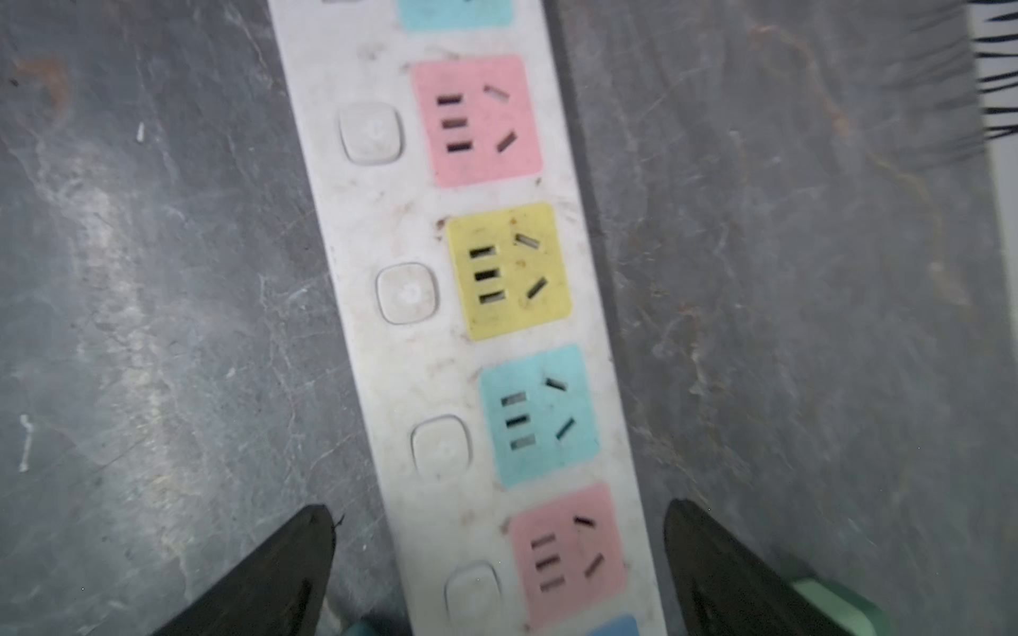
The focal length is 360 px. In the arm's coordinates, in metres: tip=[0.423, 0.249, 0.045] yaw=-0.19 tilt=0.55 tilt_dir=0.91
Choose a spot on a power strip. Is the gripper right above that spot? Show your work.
Power strip: pixel (426, 98)
Spot straight below the gripper: (492, 501)
Offset right in the image ≈ -0.020 m
Offset up in the image ≈ 0.109 m
Image right, in the arm's axes = (cos(yaw), sin(yaw)) = (cos(-0.19), sin(-0.19)) = (0.982, -0.189)
Image up, in the arm's axes = (-sin(yaw), cos(yaw)) = (0.189, 0.982)
Move = offset right × image right + offset up × image up = -0.020 × (0.982, -0.189) + 0.109 × (0.189, 0.982) = (0.001, 0.111) m
Goal = tip + move = (0.423, 0.249) + (0.001, 0.111) = (0.424, 0.360) m
Length of the move = √(0.001² + 0.111²) = 0.111 m
Lined up (within 0.02 m)? 0.111 ≥ 0.02, so no
